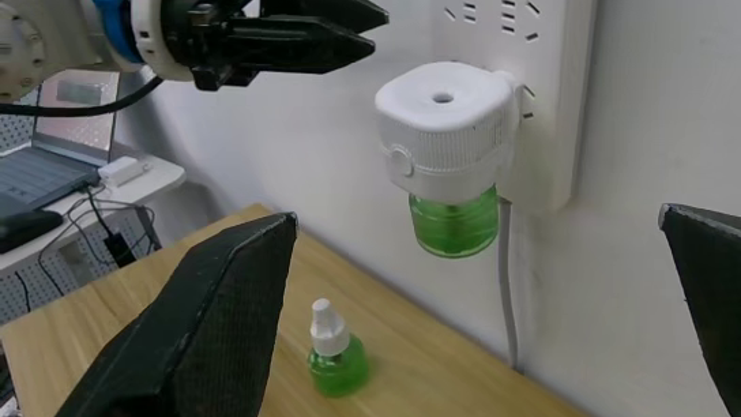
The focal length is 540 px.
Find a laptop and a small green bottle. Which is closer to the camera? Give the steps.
Laptop: at (71, 147), depth ~ 95.1 cm
Small green bottle: at (337, 356), depth ~ 38.2 cm
Compare the depths: 38.2 < 95.1
Closer to the camera: small green bottle
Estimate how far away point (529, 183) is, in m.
0.28
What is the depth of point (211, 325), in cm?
6.7
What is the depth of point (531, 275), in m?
0.36
